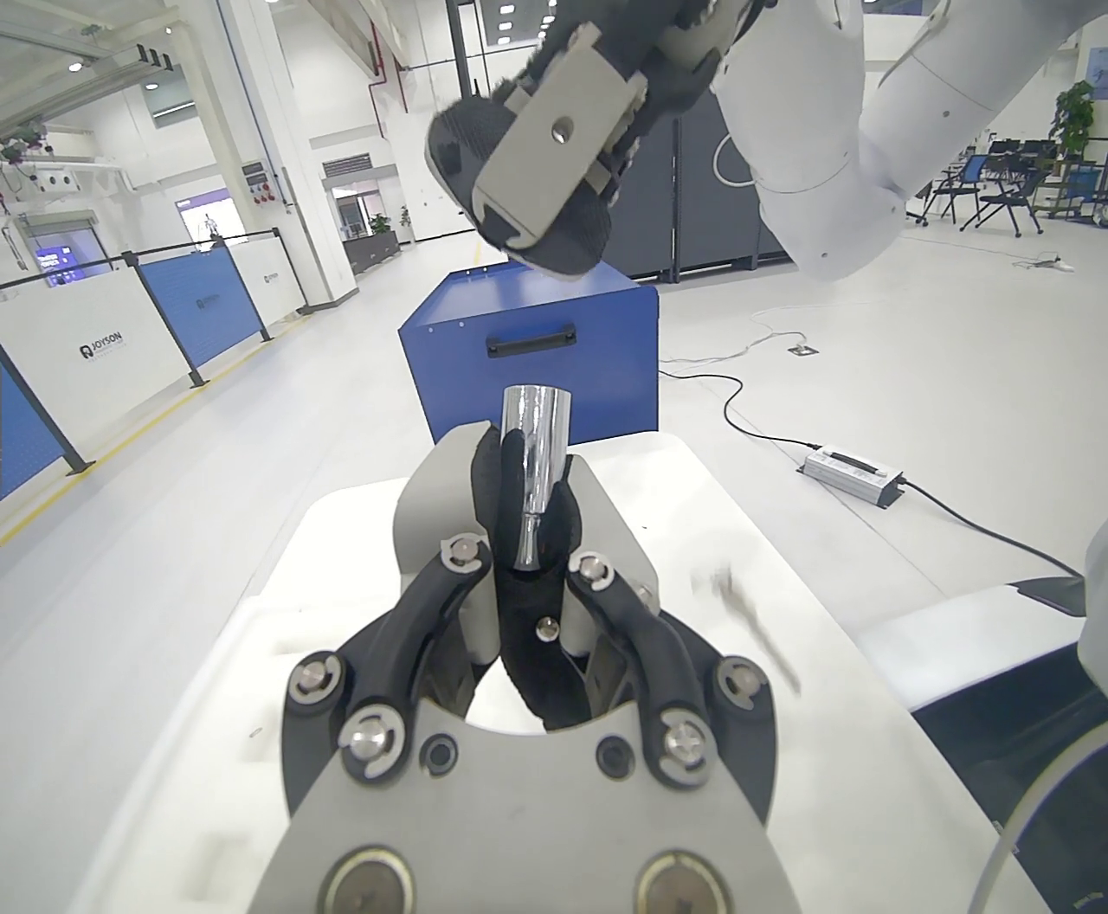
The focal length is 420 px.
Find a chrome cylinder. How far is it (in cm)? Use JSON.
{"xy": [537, 410], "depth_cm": 12.3}
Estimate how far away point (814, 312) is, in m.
2.85
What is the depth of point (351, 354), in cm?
373.6
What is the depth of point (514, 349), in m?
0.64
